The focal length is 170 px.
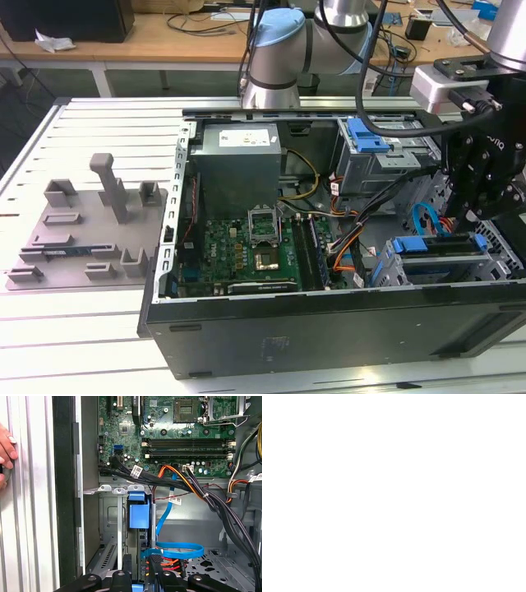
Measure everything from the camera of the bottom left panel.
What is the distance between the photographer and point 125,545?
0.197 m

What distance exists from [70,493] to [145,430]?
203mm

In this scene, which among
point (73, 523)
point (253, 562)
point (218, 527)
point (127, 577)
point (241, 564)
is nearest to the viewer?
point (127, 577)

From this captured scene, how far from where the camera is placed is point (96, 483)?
0.319 meters

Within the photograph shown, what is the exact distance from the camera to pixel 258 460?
0.930 ft

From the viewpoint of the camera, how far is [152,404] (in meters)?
0.312

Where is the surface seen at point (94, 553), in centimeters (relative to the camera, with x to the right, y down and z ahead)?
(-6.4, 10.2, 29.5)

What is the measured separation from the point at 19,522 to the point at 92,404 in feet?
0.947

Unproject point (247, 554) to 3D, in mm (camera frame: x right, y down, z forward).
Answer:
(145, 76, 212)

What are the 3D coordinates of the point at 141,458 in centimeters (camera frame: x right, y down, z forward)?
(2.0, -6.6, 31.9)

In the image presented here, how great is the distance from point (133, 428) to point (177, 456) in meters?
0.095

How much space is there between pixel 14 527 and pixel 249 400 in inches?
19.93

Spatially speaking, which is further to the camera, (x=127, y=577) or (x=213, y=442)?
(x=213, y=442)

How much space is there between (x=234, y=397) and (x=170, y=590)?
0.339 metres

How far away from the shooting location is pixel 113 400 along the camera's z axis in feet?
1.016

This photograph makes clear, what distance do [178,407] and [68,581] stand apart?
317 mm

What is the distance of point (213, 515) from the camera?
1.110 ft

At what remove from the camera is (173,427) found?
312 mm

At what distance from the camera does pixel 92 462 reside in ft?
0.958

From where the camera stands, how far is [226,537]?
0.923 ft

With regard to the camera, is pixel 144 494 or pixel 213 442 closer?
pixel 144 494

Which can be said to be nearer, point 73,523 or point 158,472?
point 73,523

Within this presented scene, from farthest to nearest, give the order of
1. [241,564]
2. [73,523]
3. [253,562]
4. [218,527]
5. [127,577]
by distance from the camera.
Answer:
[218,527] → [241,564] → [253,562] → [73,523] → [127,577]
